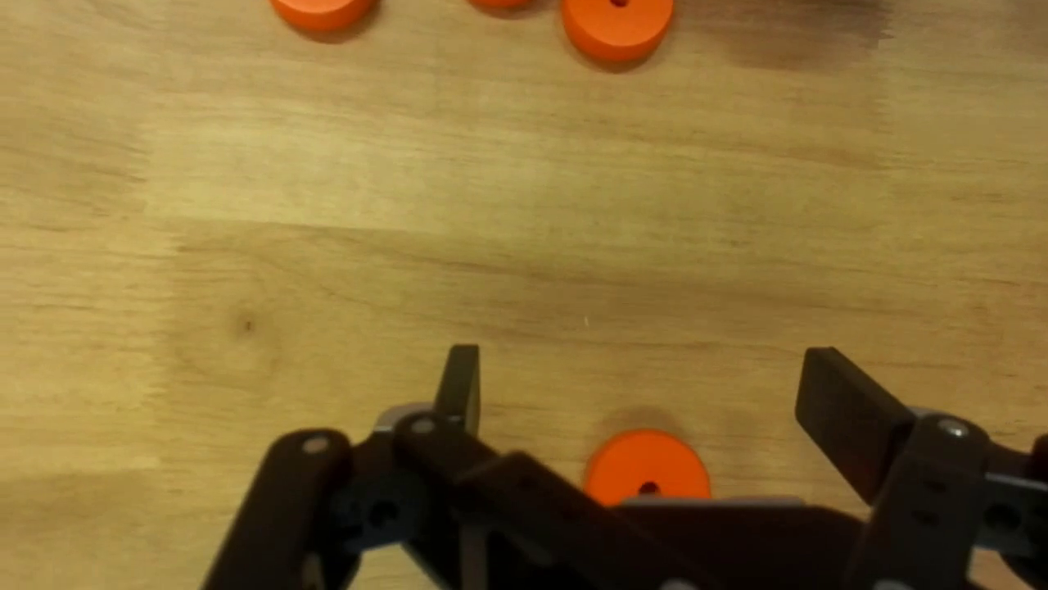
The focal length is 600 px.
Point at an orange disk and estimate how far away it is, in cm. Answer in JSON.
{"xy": [648, 466], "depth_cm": 17.5}
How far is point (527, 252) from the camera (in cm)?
19.2
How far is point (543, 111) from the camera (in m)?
0.199
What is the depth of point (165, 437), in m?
0.177
